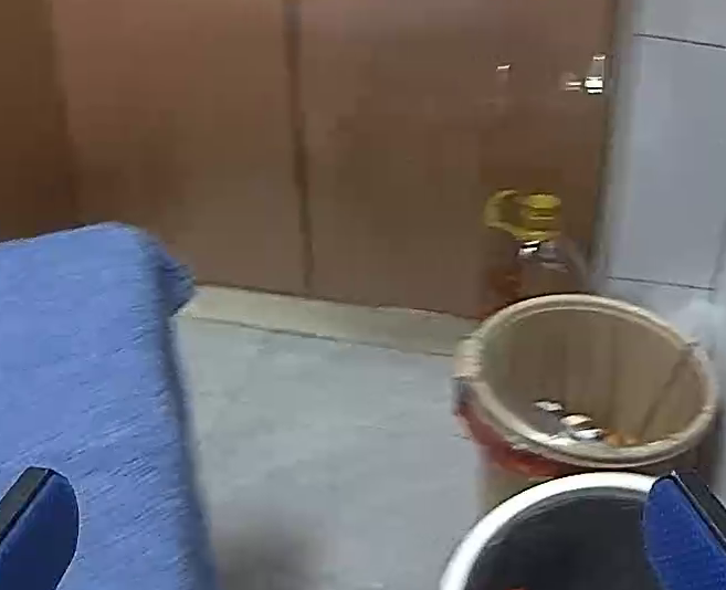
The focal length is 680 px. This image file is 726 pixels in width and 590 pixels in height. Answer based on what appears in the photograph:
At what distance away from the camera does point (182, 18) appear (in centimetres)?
94.4

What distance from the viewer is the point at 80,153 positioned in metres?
1.12

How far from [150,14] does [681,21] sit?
0.76 meters

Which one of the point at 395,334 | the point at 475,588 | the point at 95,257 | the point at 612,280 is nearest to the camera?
the point at 475,588

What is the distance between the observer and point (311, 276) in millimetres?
1125

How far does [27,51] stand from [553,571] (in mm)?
1048

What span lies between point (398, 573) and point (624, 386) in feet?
1.19

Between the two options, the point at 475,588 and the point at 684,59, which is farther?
the point at 684,59

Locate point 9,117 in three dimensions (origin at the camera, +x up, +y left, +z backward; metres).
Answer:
(0.283, 0.569, -0.964)

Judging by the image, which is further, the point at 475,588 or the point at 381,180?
the point at 381,180

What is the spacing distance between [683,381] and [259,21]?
740 millimetres

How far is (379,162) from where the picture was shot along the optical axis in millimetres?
986

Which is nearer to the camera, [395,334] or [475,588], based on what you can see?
[475,588]

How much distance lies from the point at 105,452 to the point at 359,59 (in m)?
0.72

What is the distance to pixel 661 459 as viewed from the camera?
0.57m

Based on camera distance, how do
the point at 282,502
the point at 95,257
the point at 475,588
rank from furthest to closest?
the point at 282,502
the point at 95,257
the point at 475,588

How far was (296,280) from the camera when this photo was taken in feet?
3.74

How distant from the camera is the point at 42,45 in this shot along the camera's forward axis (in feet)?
3.28

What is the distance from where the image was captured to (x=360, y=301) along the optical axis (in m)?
1.13

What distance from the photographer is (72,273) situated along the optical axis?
1.614 feet

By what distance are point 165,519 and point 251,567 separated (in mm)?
548

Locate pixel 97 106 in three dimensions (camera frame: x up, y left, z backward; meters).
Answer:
(0.317, 0.449, -1.060)

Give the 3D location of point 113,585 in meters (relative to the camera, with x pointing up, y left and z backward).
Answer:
(-0.126, 0.108, -0.262)
